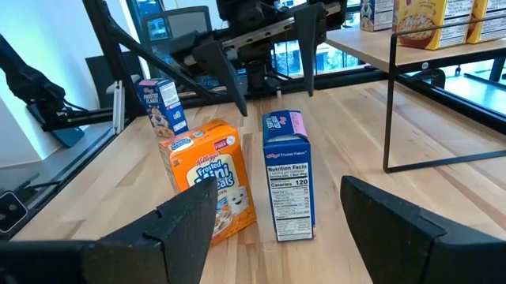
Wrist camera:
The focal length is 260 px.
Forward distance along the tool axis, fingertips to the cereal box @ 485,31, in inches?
approximately 9.4 inches
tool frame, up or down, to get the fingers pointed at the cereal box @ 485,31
up
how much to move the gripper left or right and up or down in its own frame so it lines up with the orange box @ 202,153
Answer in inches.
2.5 inches to the left; 1.6 inches down
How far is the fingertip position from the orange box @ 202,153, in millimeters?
approximately 153 millimeters
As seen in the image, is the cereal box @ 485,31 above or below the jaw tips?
above
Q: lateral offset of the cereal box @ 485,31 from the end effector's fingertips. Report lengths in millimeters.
260 millimeters to the right
